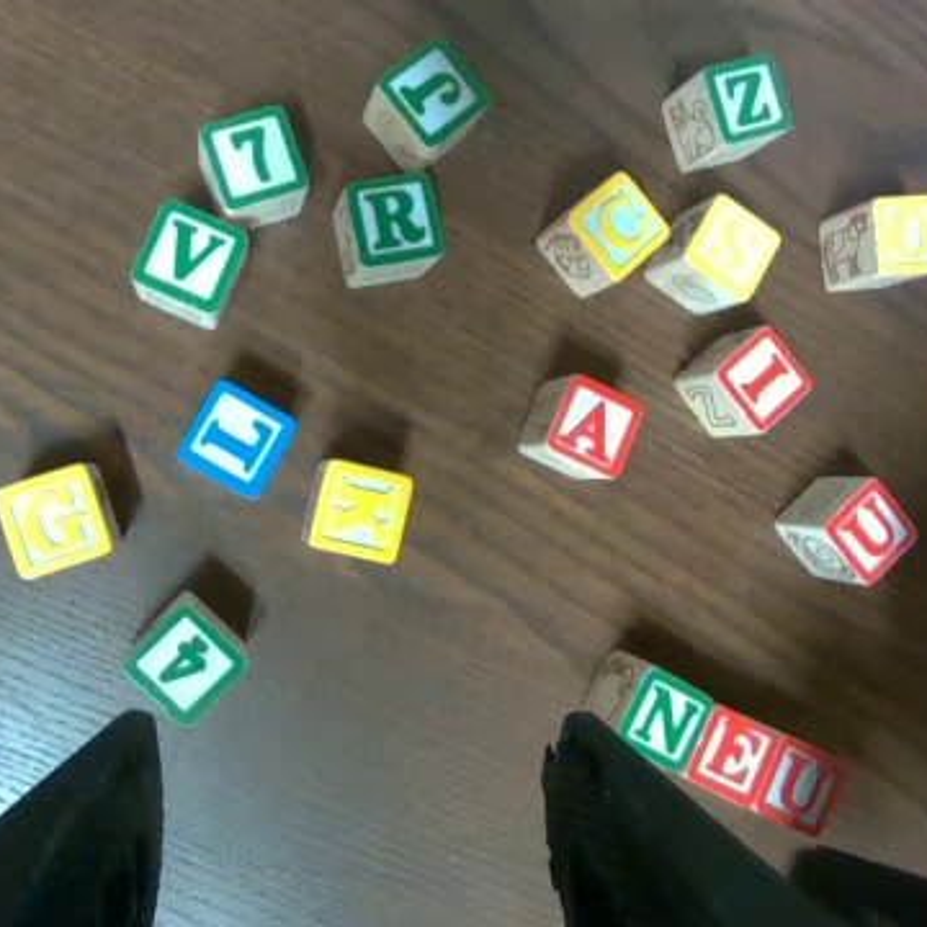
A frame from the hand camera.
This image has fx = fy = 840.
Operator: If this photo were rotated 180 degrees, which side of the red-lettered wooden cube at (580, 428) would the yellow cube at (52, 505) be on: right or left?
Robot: Right
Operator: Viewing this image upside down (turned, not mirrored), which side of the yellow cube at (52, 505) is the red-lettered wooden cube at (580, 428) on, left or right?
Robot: Left
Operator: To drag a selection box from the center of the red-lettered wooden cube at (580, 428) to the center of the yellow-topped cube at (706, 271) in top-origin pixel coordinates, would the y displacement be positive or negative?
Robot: Negative
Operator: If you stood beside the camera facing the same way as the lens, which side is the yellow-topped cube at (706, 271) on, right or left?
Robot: Right
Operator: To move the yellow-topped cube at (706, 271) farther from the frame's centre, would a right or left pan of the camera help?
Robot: Left
